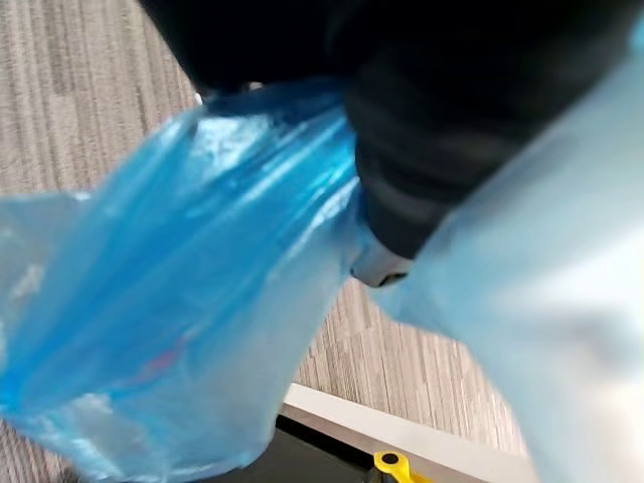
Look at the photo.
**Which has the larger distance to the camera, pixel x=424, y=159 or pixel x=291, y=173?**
pixel x=291, y=173

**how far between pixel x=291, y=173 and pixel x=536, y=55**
around 5.8 centimeters

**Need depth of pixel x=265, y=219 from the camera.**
around 8.7 centimeters

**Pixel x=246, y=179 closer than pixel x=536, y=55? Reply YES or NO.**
NO

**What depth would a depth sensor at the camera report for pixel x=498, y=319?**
around 6.6 centimeters

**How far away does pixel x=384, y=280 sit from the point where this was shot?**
around 9.9 centimeters

